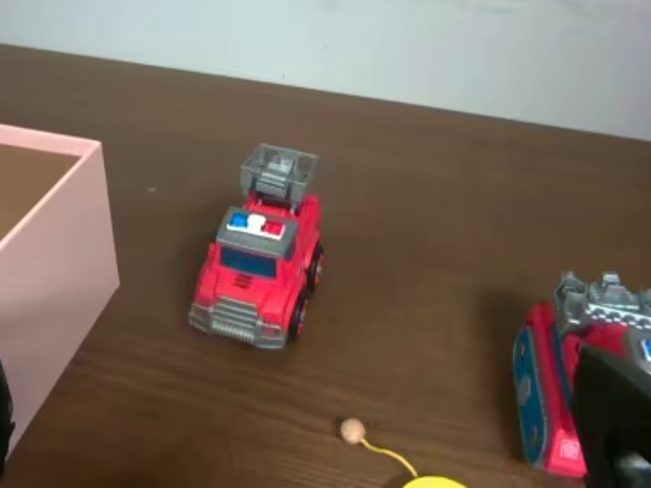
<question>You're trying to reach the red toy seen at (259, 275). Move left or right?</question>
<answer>Left</answer>
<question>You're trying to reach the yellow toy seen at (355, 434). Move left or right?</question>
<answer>Right</answer>
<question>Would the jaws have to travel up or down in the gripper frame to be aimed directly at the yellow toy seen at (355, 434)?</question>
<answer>Down</answer>
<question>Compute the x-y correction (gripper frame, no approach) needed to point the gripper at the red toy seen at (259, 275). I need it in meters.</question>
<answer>Left by 0.010 meters / down by 0.101 meters</answer>
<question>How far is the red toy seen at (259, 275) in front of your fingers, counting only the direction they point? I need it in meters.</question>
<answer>0.179 meters</answer>
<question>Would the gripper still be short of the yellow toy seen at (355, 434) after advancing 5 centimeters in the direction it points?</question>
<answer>Yes</answer>
